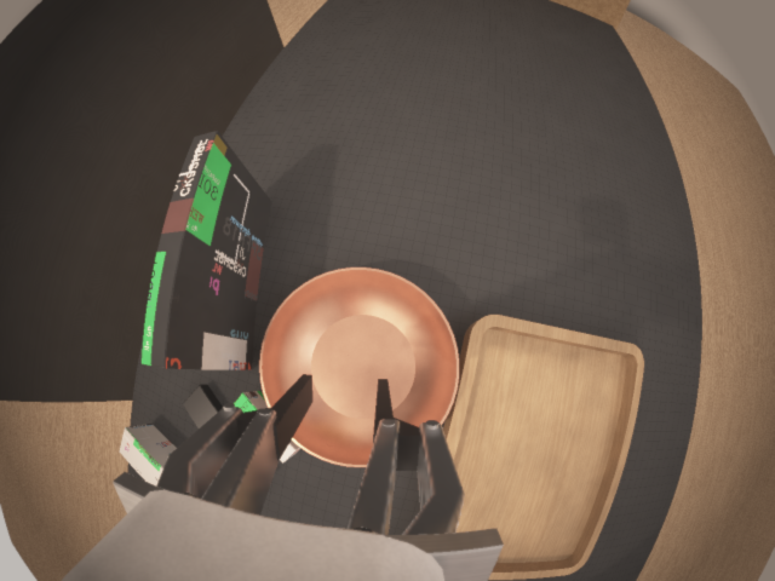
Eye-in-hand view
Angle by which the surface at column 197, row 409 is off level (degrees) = 0
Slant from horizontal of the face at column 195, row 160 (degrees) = 0
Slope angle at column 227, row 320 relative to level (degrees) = 90
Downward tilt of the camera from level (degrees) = 76
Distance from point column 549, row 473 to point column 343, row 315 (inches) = 8.6
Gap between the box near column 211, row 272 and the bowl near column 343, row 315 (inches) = 1.1
